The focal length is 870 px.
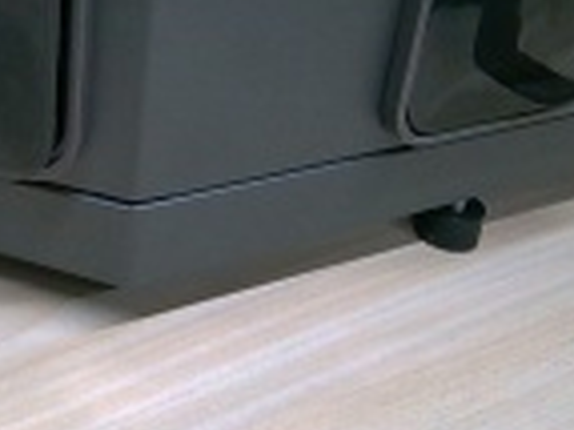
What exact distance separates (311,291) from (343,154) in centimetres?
3.2

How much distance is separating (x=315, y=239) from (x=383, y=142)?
2.5 centimetres

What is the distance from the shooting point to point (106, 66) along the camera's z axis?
14.3cm

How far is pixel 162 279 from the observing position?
170 mm

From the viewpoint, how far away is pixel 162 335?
17.4 cm

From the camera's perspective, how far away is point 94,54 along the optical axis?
0.465ft

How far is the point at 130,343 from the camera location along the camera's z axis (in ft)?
0.56

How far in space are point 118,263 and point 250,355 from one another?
32mm

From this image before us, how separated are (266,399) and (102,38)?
7.2 centimetres

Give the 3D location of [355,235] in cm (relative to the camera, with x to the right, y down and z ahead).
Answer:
(1.5, 0.5, 21.7)

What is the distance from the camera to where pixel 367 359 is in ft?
0.59

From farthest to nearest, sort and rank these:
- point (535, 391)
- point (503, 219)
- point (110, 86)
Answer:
point (503, 219) > point (535, 391) > point (110, 86)

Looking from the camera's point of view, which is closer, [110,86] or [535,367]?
[110,86]

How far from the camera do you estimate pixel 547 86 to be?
0.19m

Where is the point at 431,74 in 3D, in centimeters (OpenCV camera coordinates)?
(2.7, -2.8, 17.9)

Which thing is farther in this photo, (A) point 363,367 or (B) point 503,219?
(B) point 503,219

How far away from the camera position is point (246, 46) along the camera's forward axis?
6.01 inches

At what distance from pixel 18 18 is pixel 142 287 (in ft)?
0.23

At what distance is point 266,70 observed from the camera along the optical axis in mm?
158

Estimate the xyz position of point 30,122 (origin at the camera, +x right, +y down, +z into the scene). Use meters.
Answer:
(-0.044, -0.016, 0.144)

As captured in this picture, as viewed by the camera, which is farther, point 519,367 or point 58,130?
point 519,367

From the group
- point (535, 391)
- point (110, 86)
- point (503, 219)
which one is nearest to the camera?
point (110, 86)
